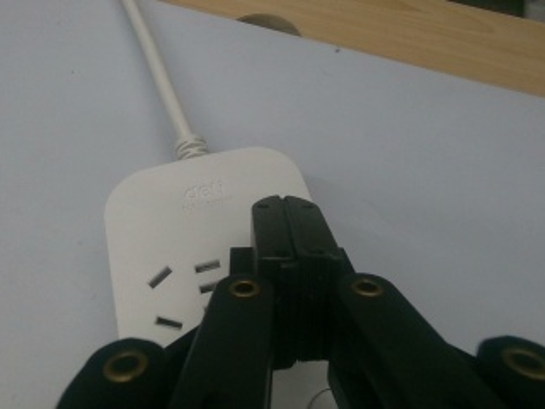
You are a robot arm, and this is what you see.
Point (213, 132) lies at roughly 17 centimeters from the camera.
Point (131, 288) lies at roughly 10 centimeters from the camera.
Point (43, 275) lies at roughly 13 centimeters from the camera.
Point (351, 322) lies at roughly 7 centimeters from the camera.
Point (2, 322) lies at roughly 12 centimeters from the camera.
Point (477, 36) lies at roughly 25 centimeters from the camera.
